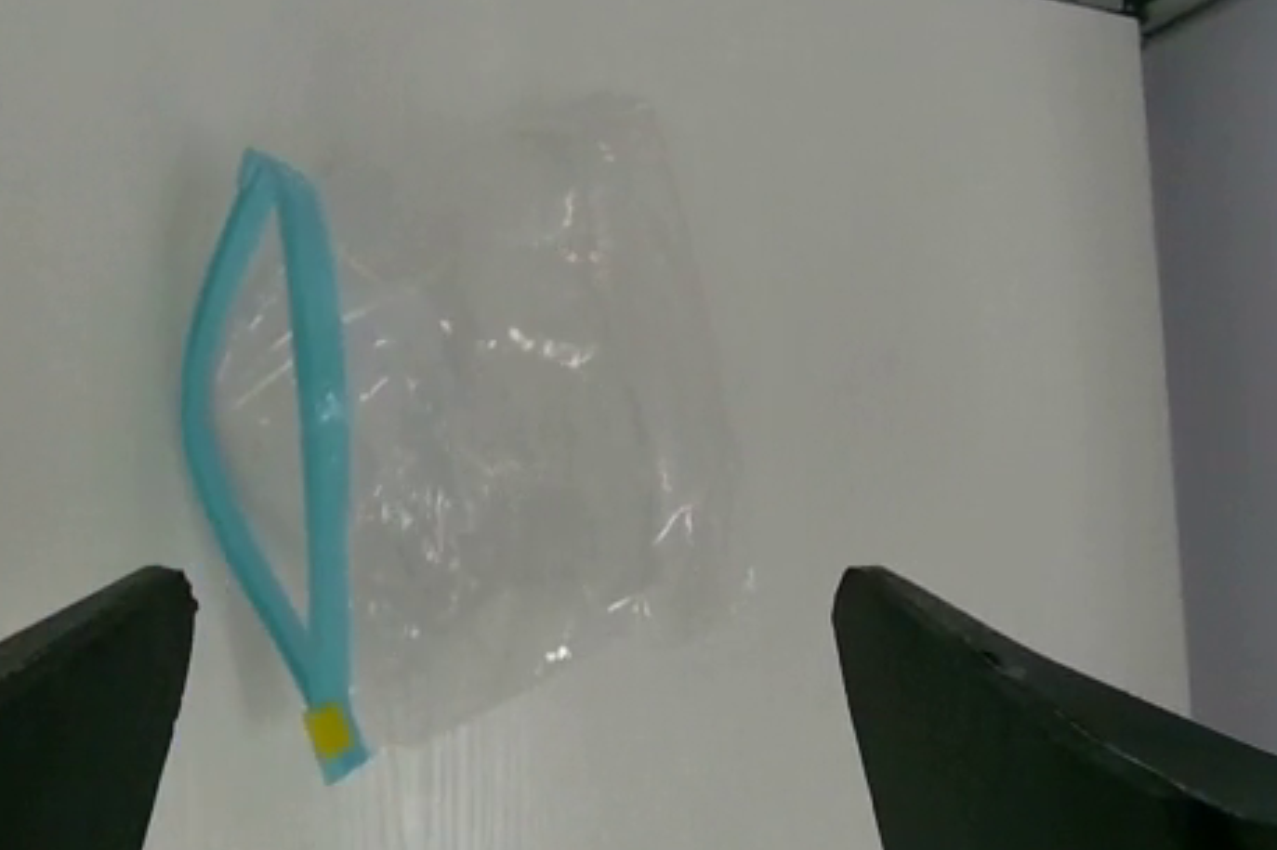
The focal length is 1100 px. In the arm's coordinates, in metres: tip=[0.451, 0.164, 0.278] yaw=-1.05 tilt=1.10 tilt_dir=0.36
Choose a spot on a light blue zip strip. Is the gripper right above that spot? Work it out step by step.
Light blue zip strip: at (319, 650)
Going straight down, the gripper lands at: (299, 627)
Gap right in the image ≈ 0.007 m
Gap up in the image ≈ -0.008 m
Image right, in the arm's axes = (cos(yaw), sin(yaw)) = (cos(-1.05), sin(-1.05)) = (0.498, -0.867)
Image up, in the arm's axes = (-sin(yaw), cos(yaw)) = (0.867, 0.498)
Move = gap right × image right + gap up × image up = 0.007 × (0.498, -0.867) + (-0.008) × (0.867, 0.498) = (-0.003, -0.010) m
Goal = tip + move = (0.451, 0.164) + (-0.003, -0.010) = (0.448, 0.154) m
Distance to move = √((-0.003)² + (-0.010)²) = 0.010 m
Lined up (within 0.02 m)? 0.010 < 0.02, so yes
